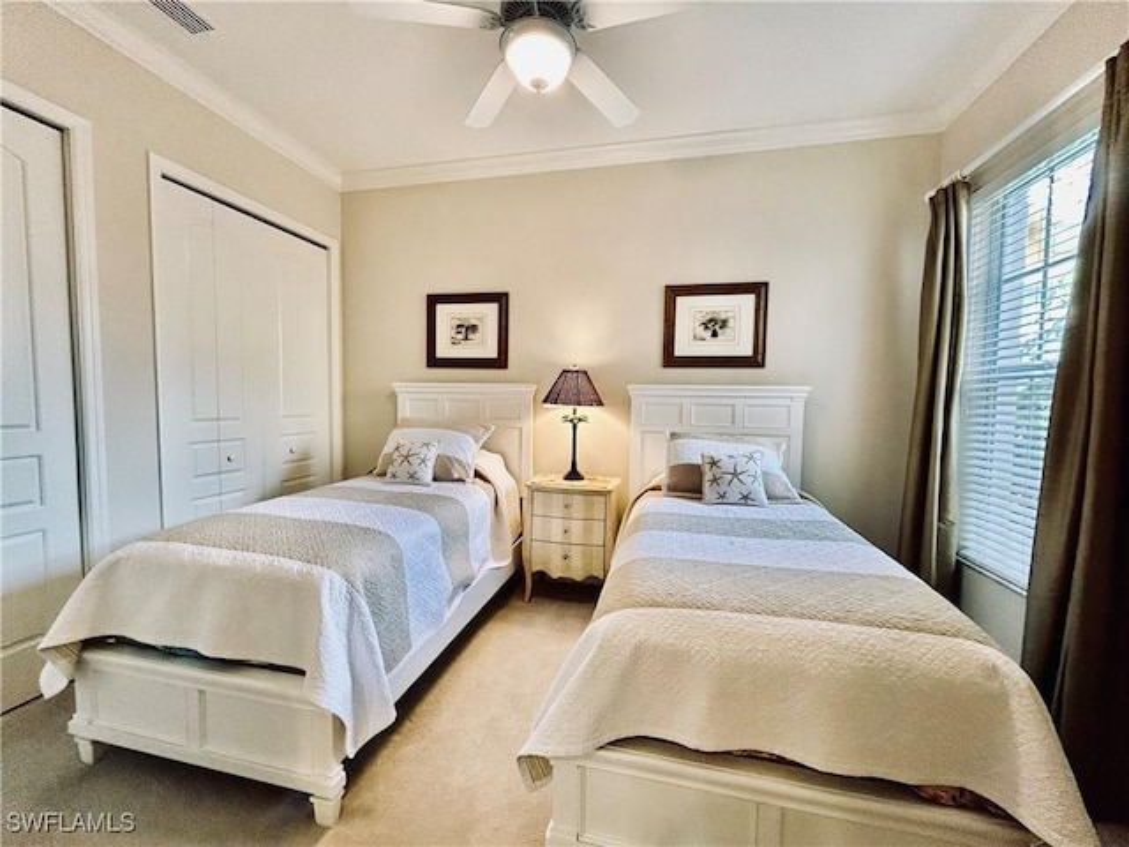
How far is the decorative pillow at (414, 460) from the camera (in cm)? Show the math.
Edges: (388, 463), (435, 463)
Real size: about 27.0 cm
Size in the image = 435 - 388 = 47 px
Focal length: about 480 px
Depth = focal length * real size / size in the image = 480 * 27.0 / 47 = 275.7 cm
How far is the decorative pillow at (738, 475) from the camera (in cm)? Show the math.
Edges: (702, 478), (763, 478)
Real size: about 30.2 cm
Size in the image = 763 - 702 = 61 px
Depth = focal length * real size / size in the image = 480 * 30.2 / 61 = 237.6 cm
